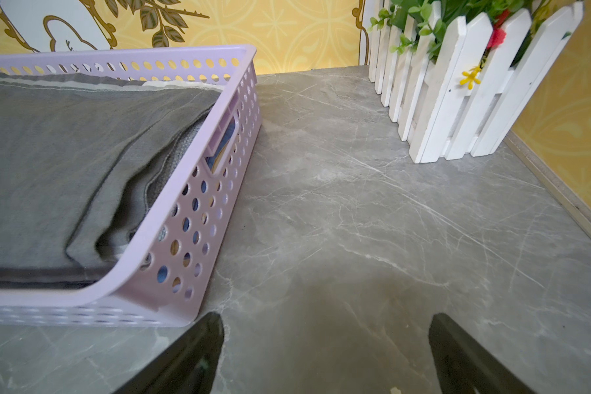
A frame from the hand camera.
<question>State the distance between the gripper fingertips and the lilac perforated basket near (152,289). [centimetres] Reply in plain English.</question>
<answer>Measured at the fingertips, my distance to the lilac perforated basket is 8.5 cm.</answer>
<question>State the distance between the gripper fingertips and the grey cloth near (86,130). [centimetres] Reply in plain English.</question>
<answer>Measured at the fingertips, my distance to the grey cloth near (86,130) is 22.4 cm.</answer>
